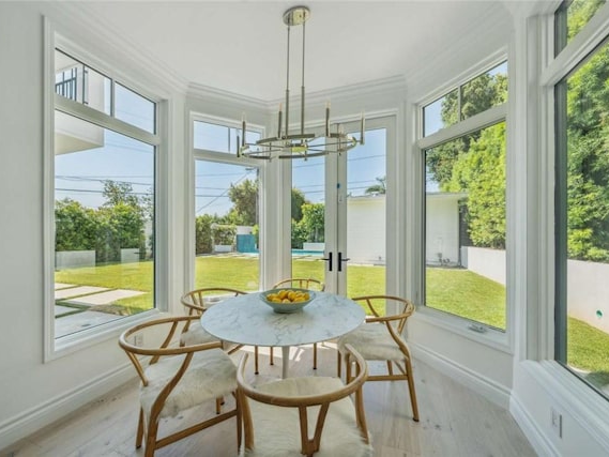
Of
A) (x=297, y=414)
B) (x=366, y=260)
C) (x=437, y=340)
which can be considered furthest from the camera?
(x=366, y=260)

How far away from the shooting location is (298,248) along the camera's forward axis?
12.2 feet

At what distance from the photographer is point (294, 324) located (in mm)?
1716

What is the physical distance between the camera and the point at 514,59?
202cm

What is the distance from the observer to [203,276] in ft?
11.4

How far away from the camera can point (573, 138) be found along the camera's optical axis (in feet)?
5.21

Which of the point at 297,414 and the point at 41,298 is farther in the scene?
the point at 41,298

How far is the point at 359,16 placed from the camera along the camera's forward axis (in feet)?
7.12

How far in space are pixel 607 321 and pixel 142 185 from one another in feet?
11.7

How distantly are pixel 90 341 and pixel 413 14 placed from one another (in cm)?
349

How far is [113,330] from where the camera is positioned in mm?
2506

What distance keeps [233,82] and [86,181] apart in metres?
1.79

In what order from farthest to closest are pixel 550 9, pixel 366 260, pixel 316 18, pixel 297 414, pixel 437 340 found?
1. pixel 366 260
2. pixel 437 340
3. pixel 316 18
4. pixel 550 9
5. pixel 297 414

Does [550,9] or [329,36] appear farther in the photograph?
[329,36]

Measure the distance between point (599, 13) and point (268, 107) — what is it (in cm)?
313

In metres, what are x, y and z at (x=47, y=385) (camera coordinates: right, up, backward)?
(-1.72, -1.05, -2.01)

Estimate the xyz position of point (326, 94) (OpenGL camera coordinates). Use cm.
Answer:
(27, 158, -344)

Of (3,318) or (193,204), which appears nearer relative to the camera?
(3,318)

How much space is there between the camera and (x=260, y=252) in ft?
12.5

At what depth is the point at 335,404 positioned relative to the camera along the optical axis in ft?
4.62

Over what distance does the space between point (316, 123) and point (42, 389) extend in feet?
11.2

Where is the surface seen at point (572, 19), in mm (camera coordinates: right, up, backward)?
(1501, 1169, -1588)

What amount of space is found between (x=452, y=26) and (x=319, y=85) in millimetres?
1410
